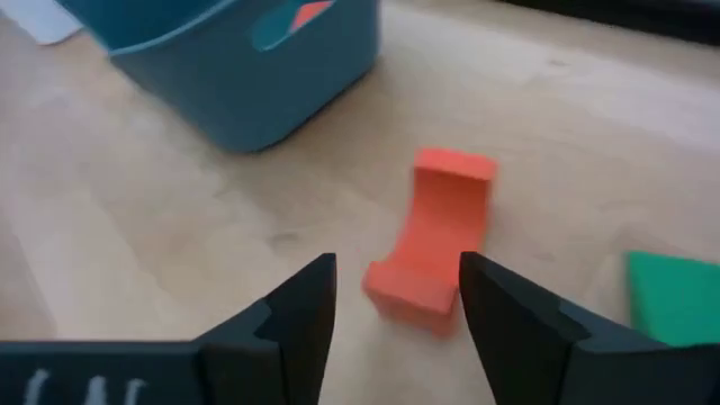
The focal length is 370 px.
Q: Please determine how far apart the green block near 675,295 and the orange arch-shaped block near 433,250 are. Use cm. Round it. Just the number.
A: 7
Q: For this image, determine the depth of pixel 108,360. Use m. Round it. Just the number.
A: 0.03
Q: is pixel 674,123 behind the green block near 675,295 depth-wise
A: Yes.
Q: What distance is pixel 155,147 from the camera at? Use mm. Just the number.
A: 225
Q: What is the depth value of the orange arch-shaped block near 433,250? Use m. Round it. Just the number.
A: 0.13
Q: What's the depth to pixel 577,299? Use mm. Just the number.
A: 123
